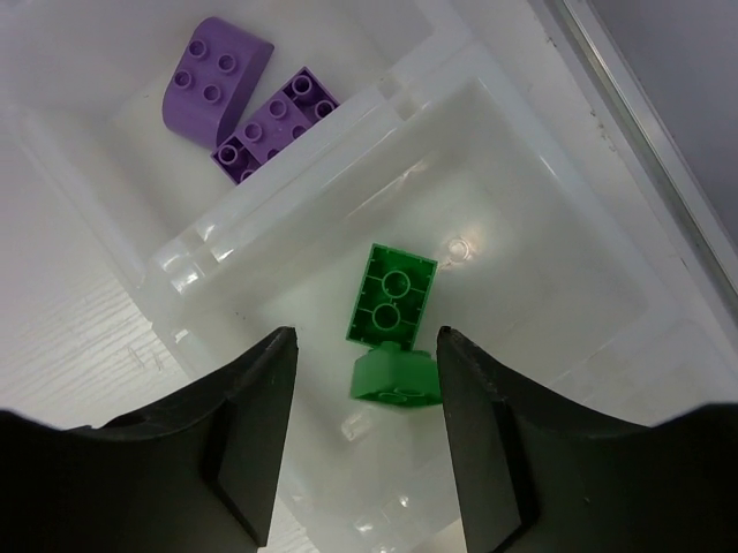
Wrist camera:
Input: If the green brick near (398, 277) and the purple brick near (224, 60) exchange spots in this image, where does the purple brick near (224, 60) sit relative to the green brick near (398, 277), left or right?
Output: Right
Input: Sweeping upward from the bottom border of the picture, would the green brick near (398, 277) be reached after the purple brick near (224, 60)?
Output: No
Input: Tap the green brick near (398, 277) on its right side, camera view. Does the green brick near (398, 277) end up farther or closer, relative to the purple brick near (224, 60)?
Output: Closer
